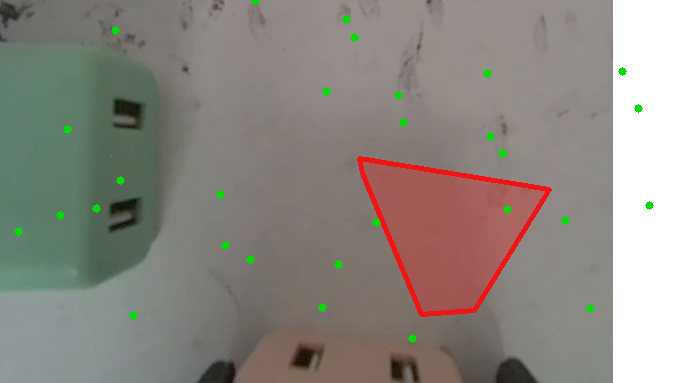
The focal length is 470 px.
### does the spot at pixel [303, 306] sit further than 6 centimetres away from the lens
yes

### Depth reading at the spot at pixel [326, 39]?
10 centimetres

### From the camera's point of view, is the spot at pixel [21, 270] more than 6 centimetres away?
yes

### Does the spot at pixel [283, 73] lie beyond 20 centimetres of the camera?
no

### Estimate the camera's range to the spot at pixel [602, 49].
9 centimetres

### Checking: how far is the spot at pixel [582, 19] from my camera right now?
9 centimetres

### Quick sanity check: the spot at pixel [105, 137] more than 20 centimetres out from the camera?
no

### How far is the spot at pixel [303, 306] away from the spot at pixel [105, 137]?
5 centimetres

